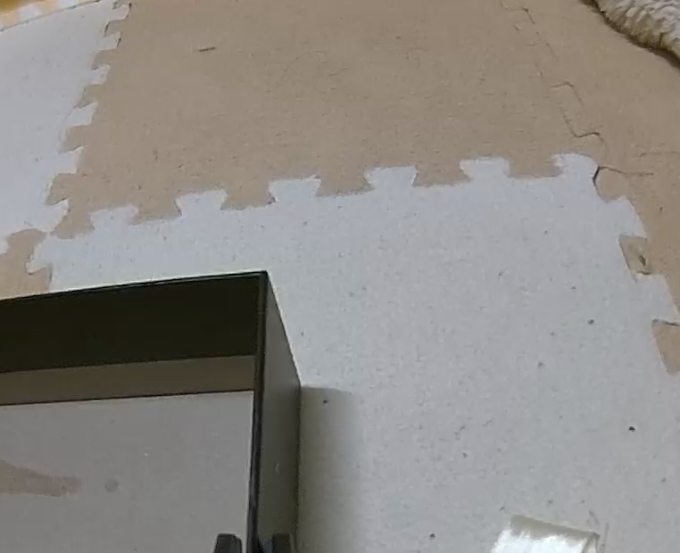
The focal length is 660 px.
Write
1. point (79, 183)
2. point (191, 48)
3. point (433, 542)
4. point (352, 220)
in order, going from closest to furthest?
point (433, 542) < point (352, 220) < point (79, 183) < point (191, 48)

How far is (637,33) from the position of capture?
0.384 metres

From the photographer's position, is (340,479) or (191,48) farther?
(191,48)

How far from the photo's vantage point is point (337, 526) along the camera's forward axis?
0.219m

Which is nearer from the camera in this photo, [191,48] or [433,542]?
[433,542]

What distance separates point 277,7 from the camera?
458 millimetres

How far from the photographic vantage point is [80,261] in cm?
31.6

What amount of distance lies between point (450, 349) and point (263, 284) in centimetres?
10.0

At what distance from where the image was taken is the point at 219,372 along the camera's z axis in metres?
0.243

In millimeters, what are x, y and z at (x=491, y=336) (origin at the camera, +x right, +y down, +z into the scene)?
(61, 23, 263)

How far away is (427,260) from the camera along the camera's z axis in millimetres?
290

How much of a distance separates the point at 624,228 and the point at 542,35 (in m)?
0.174

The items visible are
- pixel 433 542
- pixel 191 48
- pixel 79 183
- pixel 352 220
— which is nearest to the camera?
pixel 433 542

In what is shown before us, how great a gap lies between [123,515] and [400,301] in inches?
5.54

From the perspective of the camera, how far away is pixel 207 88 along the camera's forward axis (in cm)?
39.9

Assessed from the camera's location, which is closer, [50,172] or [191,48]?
[50,172]

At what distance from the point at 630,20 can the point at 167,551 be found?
39.8cm

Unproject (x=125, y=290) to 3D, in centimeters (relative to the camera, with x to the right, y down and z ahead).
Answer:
(-7.0, 0.3, 20.9)

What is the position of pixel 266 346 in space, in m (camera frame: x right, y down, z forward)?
(-0.020, 0.019, 0.180)

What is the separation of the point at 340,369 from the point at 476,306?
2.48 inches

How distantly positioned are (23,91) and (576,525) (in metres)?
0.450

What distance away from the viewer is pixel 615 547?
0.665ft

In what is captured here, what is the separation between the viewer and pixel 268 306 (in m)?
0.190
